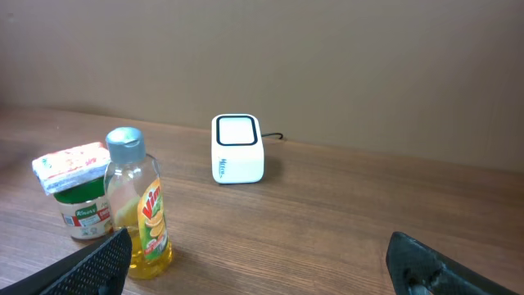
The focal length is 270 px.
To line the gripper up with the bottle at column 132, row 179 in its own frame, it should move 0.118 m to the left and 0.057 m down.
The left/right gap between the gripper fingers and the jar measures 0.205 m to the left.
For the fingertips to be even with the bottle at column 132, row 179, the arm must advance 0.137 m.
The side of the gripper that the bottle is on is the left.
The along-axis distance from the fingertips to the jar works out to 0.178 m.
